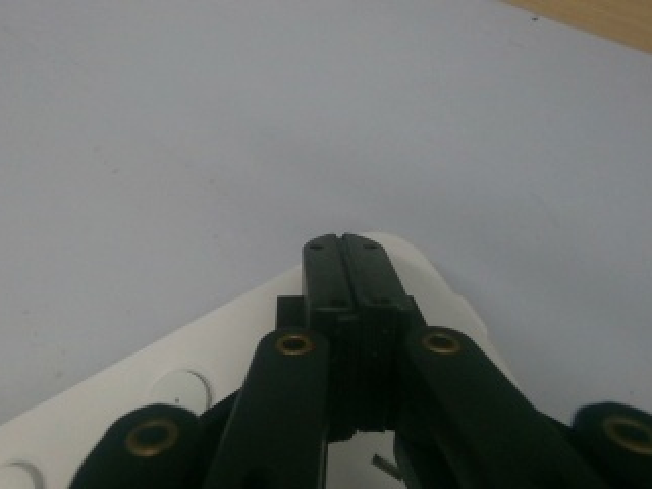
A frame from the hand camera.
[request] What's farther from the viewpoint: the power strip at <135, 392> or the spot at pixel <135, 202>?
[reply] The spot at pixel <135, 202>
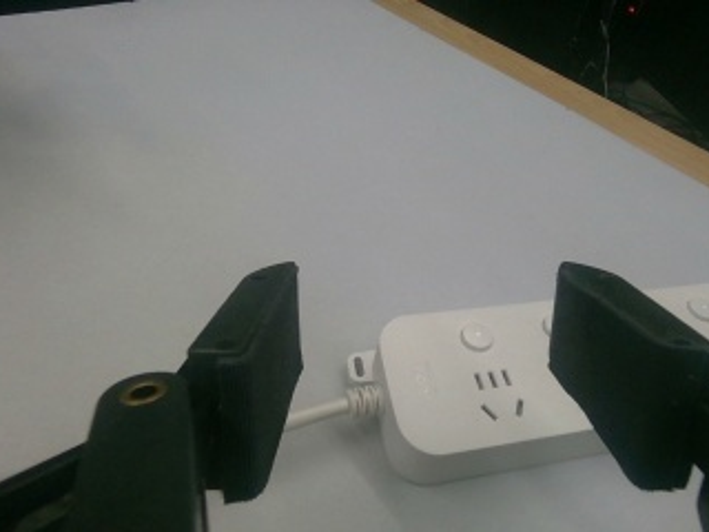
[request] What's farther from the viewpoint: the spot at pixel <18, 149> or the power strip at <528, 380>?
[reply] The spot at pixel <18, 149>
